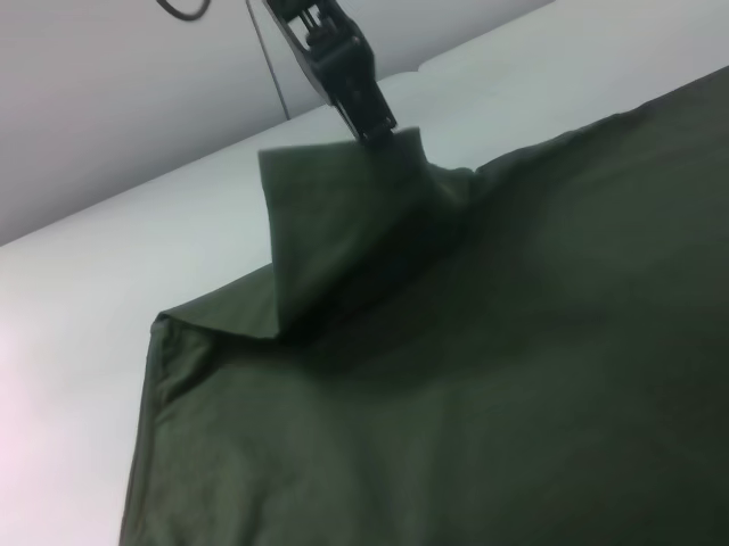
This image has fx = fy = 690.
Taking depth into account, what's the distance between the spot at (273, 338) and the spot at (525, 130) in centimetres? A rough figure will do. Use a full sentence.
The spot at (525, 130) lies at a distance from the spot at (273, 338) of about 30cm.
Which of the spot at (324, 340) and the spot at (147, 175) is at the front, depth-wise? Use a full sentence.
Looking at the spot at (324, 340) and the spot at (147, 175), the camera sits closer to the spot at (324, 340).
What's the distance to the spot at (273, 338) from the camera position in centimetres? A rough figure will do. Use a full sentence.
The picture puts the spot at (273, 338) at a depth of 44cm.
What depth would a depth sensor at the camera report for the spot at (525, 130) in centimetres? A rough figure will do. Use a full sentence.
The estimated depth of the spot at (525, 130) from the camera is 60cm.
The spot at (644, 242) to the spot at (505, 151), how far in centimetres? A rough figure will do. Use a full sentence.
The Euclidean distance from the spot at (644, 242) to the spot at (505, 151) measures 18cm.
